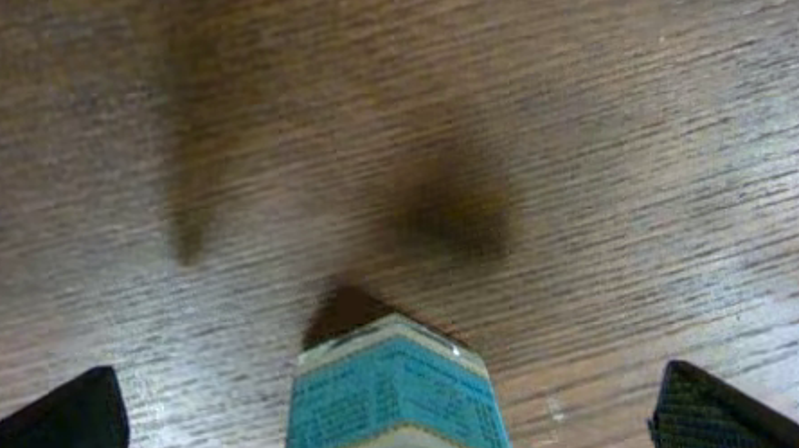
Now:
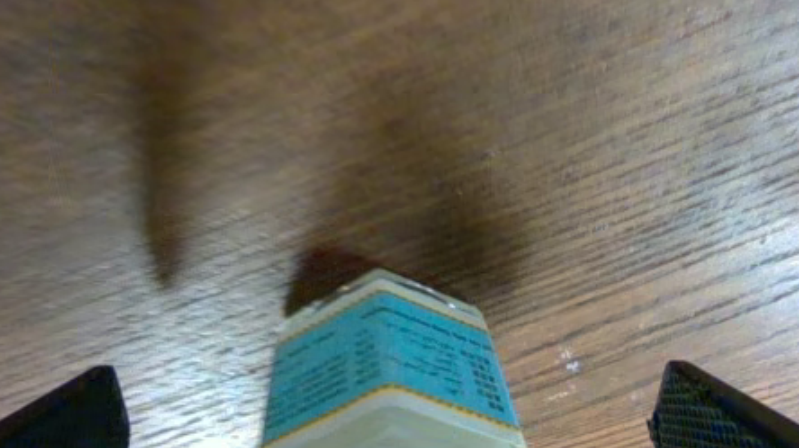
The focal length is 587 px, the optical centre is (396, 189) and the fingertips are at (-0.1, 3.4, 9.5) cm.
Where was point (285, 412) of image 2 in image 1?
[307, 442]
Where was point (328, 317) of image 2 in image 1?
[347, 355]
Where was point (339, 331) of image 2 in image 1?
[358, 370]
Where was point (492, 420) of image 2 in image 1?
out of view
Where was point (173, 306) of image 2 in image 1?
[199, 332]
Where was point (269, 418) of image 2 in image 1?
[290, 446]
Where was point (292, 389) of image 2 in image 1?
[313, 420]
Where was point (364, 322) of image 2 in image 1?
[383, 364]
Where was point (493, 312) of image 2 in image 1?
[494, 361]
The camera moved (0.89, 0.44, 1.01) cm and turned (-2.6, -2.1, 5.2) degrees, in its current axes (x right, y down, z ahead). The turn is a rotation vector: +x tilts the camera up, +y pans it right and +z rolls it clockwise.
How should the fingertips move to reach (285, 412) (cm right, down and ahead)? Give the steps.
Match in image 1: (307, 442)
Lens distortion: small
With the camera's turn undone = (307, 442) rotated by (2.6, 2.1, -5.2) degrees = (352, 416)
Parallax in x = 352 - 285 = 67 px
Pixels from centre = 352 - 396 = -44 px
Depth = (focal length * move right - pixels from centre * move ahead) / parallax = (587 * 0.89 - (-44) * 1.01) / 67 = (522.43 - (-44.44)) / 67 = 566.87 / 67 = 8.5 cm
Right of the camera = (x - centre x) * depth / focal length = (285 - 396) * 8.5 / 587 = -1.6 cm
Down from the camera = (y - centre y) * depth / focal length = (412 - 189) * 8.5 / 587 = 3.2 cm
From the fingertips = (right, down, depth) - fingertips = (-1.6, 3.2, 8.5) - (-0.1, 3.4, 9.5) = (-1.5, -0.2, -1.0) cm
Between the fingers? yes
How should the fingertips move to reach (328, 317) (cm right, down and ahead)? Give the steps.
Match in image 1: (347, 355)
Lens distortion: small
With the camera's turn undone = (347, 355) rotated by (2.6, 2.1, -5.2) degrees = (383, 329)
Parallax in x = 383 - 328 = 55 px
Pixels from centre = 383 - 396 = -13 px
Depth = (focal length * move right - pixels from centre * move ahead) / parallax = (587 * 0.89 - (-13) * 1.01) / 55 = (522.43 - (-13.13)) / 55 = 535.56 / 55 = 9.7 cm
Right of the camera = (x - centre x) * depth / focal length = (328 - 396) * 9.7 / 587 = -1.1 cm
Down from the camera = (y - centre y) * depth / focal length = (317 - 189) * 9.7 / 587 = 2.1 cm
From the fingertips = (right, down, depth) - fingertips = (-1.1, 2.1, 9.7) - (-0.1, 3.4, 9.5) = (-1.0, -1.3, 0.2) cm
Between the fingers? maybe
